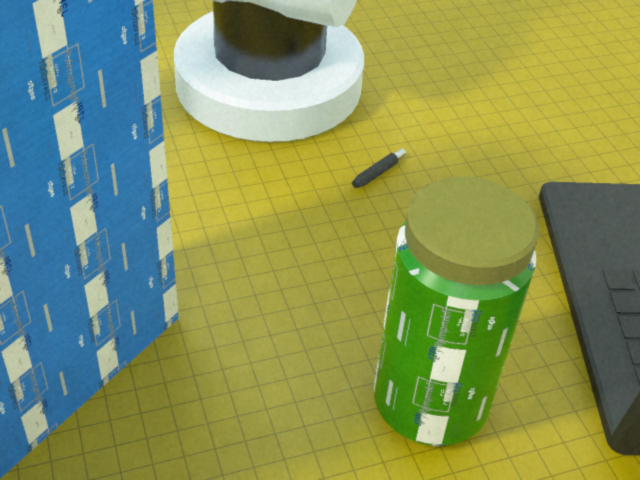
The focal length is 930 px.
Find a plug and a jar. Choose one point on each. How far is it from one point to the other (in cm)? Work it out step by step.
Plug: pixel (378, 168), depth ≈ 63.7 cm
Jar: pixel (453, 307), depth ≈ 40.8 cm
Gap in the image plane ≈ 8.1 cm
Depth gap = 63.7 − 40.8 = 22.9 cm
Total distance = √(gap in the image plane² + depth gap²) = √(8.1² + 22.9²) = 24.3 cm
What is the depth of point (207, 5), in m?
0.791
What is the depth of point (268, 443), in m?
0.485
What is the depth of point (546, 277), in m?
0.583
